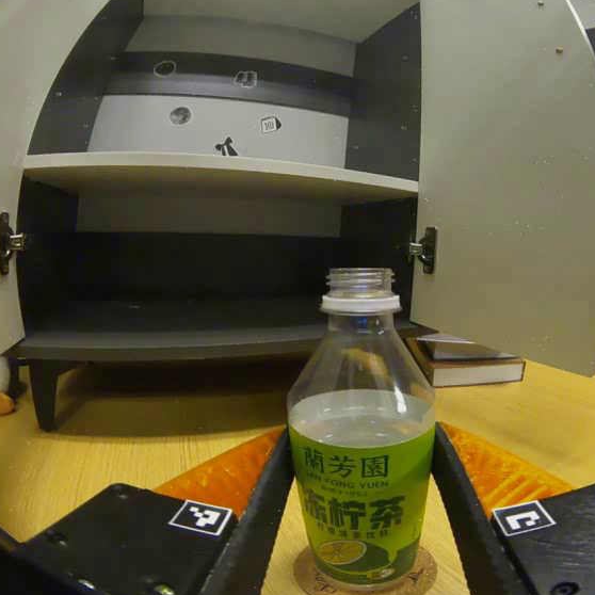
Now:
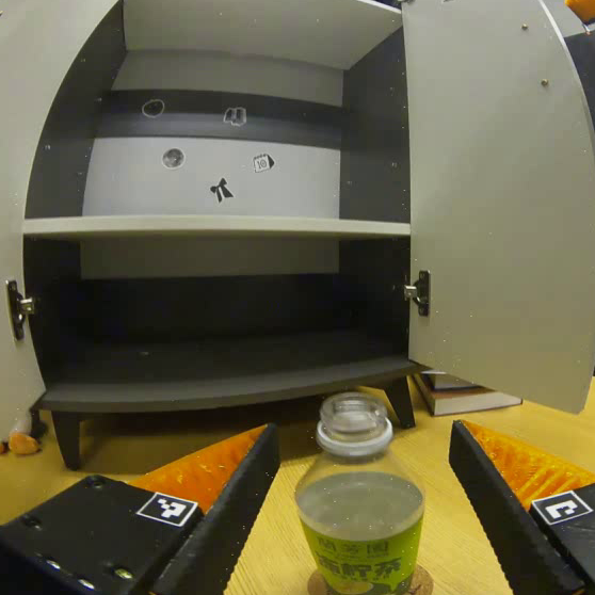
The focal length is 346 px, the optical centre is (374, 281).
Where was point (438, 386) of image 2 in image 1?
[437, 356]
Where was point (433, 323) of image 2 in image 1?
[438, 281]
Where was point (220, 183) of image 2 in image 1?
[225, 142]
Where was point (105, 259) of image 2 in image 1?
[102, 211]
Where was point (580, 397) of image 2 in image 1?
[592, 356]
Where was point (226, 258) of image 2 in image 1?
[226, 216]
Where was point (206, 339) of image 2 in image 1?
[199, 298]
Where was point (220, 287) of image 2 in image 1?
[217, 245]
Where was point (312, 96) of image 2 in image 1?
[324, 65]
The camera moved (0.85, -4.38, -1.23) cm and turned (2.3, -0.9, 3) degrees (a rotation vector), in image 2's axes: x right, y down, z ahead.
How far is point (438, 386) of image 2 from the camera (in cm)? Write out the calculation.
In image 1: (437, 356)
Lens distortion: too large to triangulate
Depth by eye: about 49.2 cm
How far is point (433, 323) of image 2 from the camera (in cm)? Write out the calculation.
In image 1: (438, 281)
Lens distortion: too large to triangulate
Depth by eye: about 40.4 cm
